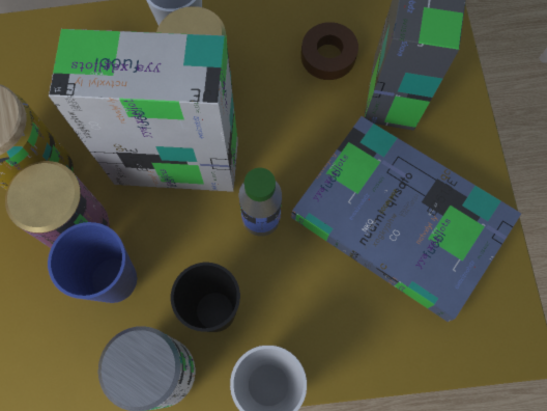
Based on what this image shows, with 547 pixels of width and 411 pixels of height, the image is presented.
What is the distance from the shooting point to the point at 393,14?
56.4cm

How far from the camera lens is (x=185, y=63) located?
46.1 centimetres

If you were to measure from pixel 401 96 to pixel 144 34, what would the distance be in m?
0.281

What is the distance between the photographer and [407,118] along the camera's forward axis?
0.645 m

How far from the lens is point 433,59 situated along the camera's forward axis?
0.537 meters

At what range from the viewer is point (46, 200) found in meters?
0.519

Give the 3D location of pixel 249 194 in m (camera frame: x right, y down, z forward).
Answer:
(-0.023, -0.010, 0.525)

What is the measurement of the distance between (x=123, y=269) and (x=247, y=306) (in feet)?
0.493

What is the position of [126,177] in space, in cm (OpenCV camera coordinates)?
(-16.7, -3.1, 61.9)

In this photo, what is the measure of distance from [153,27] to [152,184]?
0.218 metres

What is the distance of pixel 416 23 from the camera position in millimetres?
524

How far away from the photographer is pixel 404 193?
61.5cm

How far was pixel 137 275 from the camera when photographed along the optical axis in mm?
607

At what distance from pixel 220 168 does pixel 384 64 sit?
193 millimetres

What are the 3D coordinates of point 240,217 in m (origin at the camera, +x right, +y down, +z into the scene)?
(-0.038, 0.014, 0.631)

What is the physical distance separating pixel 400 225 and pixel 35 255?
1.350 ft

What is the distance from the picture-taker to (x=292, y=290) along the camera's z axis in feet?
1.982
